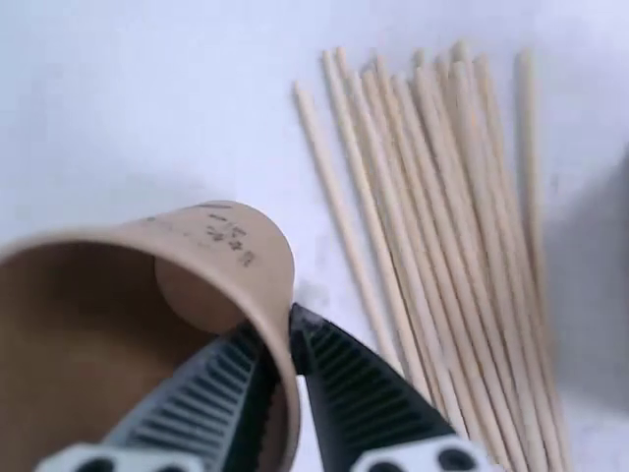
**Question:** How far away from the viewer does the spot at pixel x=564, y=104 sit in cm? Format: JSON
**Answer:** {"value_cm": 18.8}

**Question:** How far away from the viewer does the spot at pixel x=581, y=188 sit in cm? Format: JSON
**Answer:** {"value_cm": 19.0}

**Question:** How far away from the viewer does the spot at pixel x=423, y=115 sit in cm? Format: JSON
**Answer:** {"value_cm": 19.6}

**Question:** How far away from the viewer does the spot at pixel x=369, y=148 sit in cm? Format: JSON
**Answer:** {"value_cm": 20.0}

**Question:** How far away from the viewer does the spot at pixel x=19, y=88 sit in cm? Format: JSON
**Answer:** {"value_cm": 22.1}

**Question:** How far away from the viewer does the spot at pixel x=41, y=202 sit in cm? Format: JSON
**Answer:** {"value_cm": 22.5}

